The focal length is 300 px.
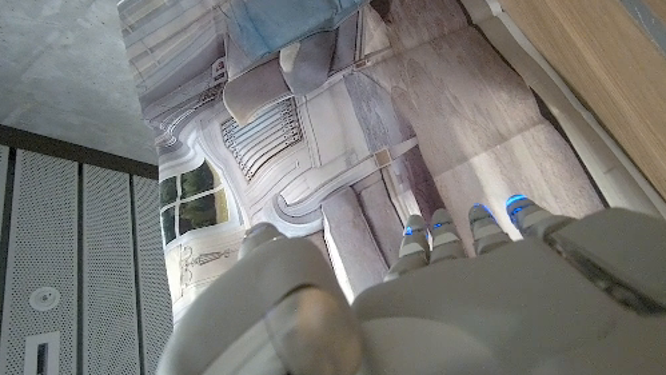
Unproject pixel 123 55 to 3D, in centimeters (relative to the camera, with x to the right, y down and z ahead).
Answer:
(-70.7, -41.6, 109.1)

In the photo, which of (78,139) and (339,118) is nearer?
(339,118)

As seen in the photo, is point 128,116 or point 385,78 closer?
point 385,78

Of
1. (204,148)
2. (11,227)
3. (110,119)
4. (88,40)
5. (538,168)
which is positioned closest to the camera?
(538,168)

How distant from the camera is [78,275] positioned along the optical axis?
120.2 cm

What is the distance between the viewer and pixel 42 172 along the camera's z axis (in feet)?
4.11

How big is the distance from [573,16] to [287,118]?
1.484 ft

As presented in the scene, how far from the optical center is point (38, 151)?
1.27m

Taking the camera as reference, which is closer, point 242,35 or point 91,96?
point 242,35

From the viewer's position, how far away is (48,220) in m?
1.21

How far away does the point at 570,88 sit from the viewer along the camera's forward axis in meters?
0.38

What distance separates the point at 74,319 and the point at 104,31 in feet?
2.97

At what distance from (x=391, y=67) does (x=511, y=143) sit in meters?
0.23

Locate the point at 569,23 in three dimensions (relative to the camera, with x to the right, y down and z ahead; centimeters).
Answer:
(28.0, -17.8, 32.1)

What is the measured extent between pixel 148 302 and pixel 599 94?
1583mm

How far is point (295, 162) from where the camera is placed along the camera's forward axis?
1.788 feet

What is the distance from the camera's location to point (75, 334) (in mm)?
1127

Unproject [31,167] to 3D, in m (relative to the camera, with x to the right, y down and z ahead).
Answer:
(-1.115, -0.070, 1.233)

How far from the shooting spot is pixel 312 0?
0.73 m

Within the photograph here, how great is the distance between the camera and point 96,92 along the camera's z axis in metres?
1.20

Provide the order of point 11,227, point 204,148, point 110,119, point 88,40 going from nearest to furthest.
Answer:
point 204,148 → point 88,40 → point 11,227 → point 110,119

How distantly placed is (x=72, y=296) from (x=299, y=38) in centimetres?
118.0

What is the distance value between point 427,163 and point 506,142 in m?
0.11
